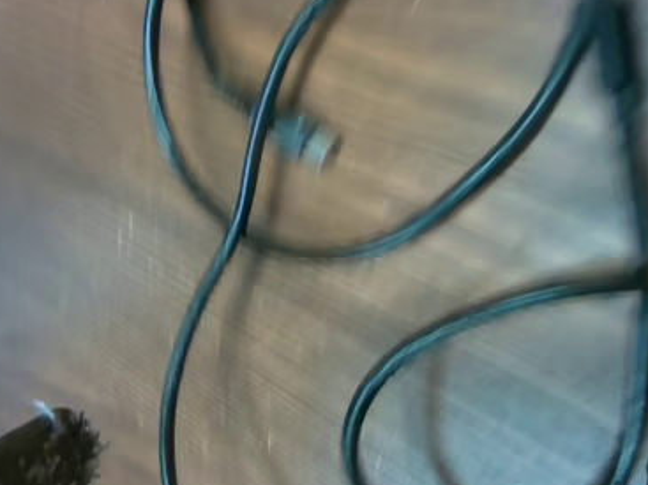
Looking at the surface at [491, 145] and the surface at [255, 18], the one further back is the surface at [255, 18].
The distance of the surface at [422, 277] from the surface at [30, 41] is about 20 centimeters.
The surface at [255, 18] lies at a distance from the surface at [491, 145] of about 9 centimeters.
From where the picture was taken, the surface at [30, 41] is about 25 centimeters away.
The distance from the camera to the surface at [288, 413] is 19 centimeters.
From the look of it, the surface at [290, 307] is 18 centimeters from the camera.
The distance from the camera to the surface at [422, 277] comes out to 16 centimeters.
